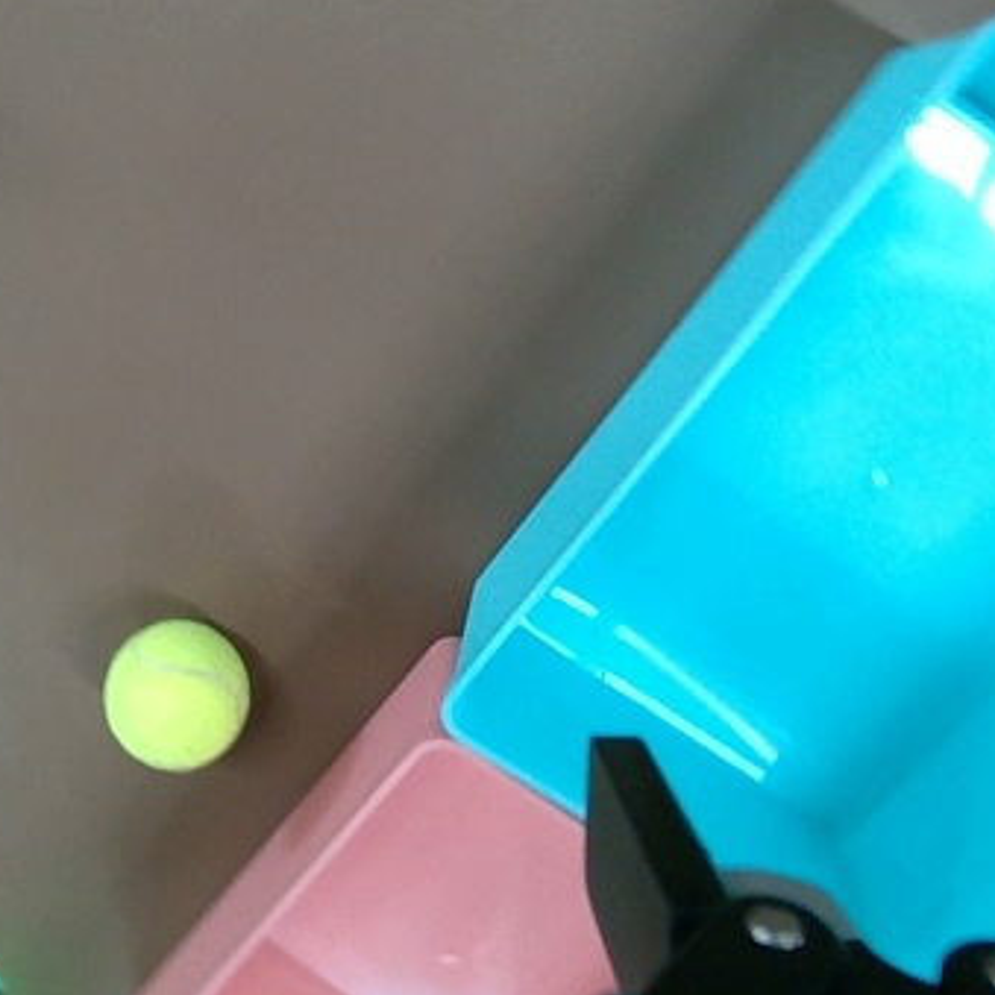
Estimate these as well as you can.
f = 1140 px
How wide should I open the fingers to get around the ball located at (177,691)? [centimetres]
6.8 centimetres
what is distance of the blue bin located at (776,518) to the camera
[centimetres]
49.6 centimetres
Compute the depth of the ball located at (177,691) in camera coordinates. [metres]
0.504 metres
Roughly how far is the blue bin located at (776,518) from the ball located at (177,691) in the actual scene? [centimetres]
27.5 centimetres
